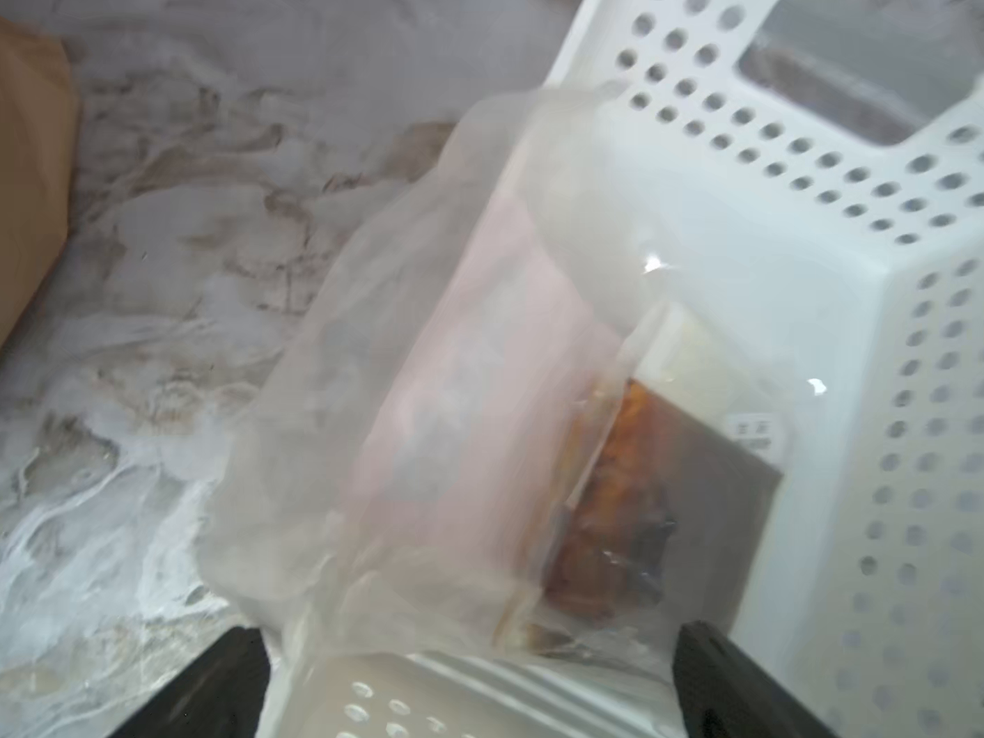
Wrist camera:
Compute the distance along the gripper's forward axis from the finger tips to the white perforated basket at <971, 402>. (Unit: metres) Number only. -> 0.104
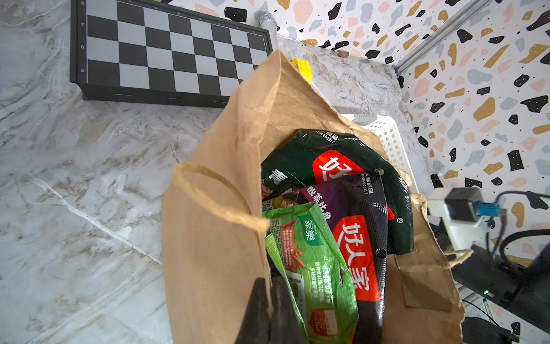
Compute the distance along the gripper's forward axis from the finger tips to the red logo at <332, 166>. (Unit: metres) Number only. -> 0.134
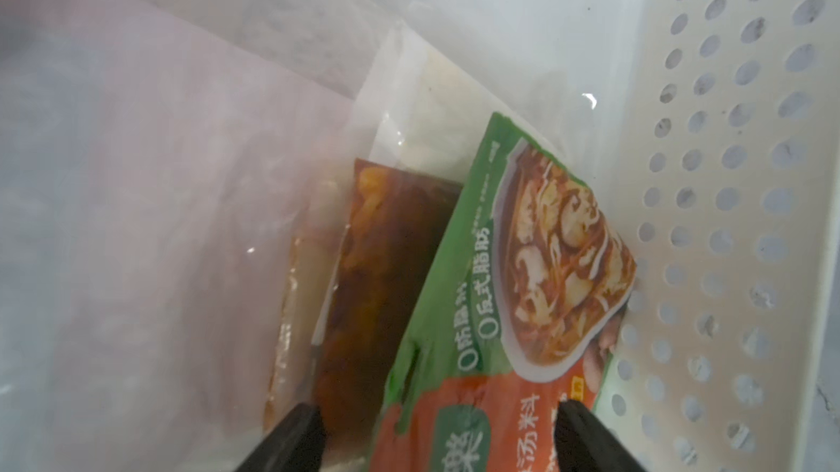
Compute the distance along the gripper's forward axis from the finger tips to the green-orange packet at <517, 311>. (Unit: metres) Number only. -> 0.024
